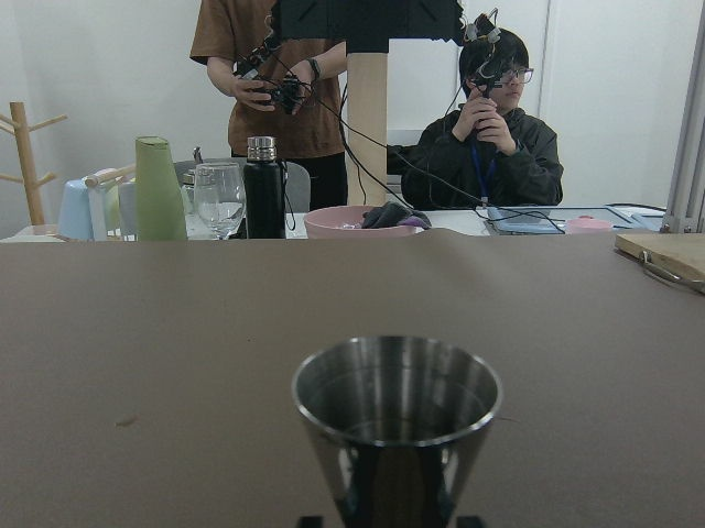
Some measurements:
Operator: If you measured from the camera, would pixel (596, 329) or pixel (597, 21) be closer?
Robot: pixel (596, 329)
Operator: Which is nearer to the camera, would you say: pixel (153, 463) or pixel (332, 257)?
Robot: pixel (153, 463)
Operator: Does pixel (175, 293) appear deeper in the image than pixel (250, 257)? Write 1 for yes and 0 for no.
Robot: 0
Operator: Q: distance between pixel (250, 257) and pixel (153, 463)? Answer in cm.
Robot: 37.2 centimetres
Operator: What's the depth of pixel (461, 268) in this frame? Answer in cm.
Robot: 57.4 centimetres
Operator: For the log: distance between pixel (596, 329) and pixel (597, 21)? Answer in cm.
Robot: 263.8 centimetres
